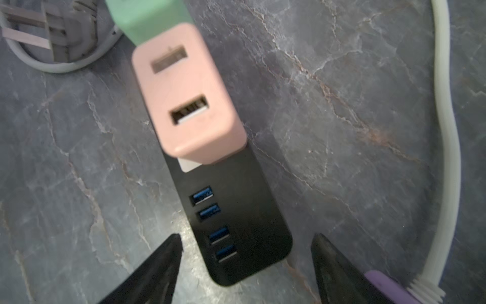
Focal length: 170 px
Where along the depth axis is the black power strip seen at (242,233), counting from the camera?
=> 9.2 cm.
Relative to the gripper's current aim, how far over and up or down is the black power strip?
=> Left 0.1 cm, up 0.7 cm.
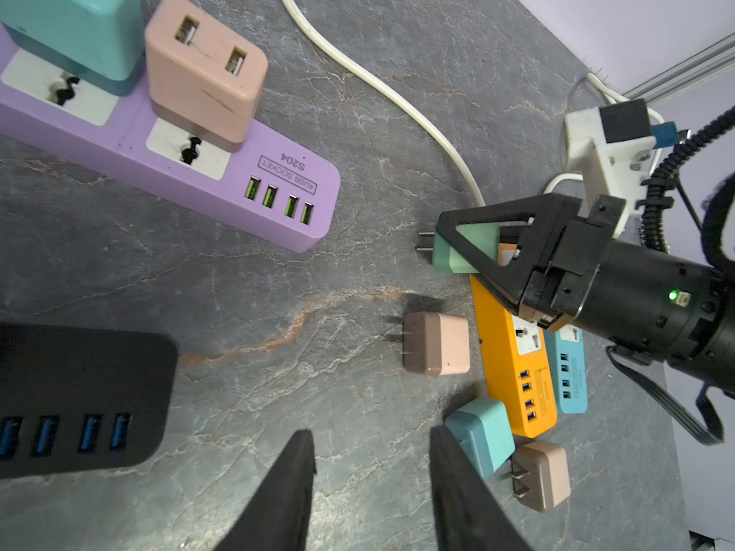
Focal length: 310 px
Where along the depth axis is the teal plug seen at (86,35), counting from the camera?
=> 11.2 cm.
Relative to the gripper's current aim, how far over and up or down is the teal plug seen at (86,35)?
=> Left 10.0 cm, up 10.9 cm.
